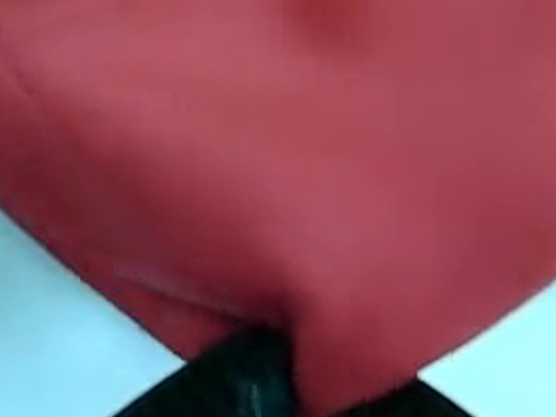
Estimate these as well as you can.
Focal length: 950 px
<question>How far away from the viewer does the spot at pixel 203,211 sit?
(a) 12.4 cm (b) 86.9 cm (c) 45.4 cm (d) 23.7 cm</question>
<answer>(a)</answer>
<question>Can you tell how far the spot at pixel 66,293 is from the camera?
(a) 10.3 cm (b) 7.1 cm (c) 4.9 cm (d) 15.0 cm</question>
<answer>(d)</answer>
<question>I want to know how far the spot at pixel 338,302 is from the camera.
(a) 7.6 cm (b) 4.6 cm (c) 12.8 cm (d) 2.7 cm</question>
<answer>(c)</answer>
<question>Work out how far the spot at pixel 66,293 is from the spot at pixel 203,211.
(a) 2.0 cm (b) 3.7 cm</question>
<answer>(b)</answer>
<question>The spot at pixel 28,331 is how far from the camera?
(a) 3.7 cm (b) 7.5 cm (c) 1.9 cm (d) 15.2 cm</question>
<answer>(d)</answer>
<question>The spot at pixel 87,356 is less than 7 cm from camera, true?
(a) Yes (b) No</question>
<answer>(b)</answer>
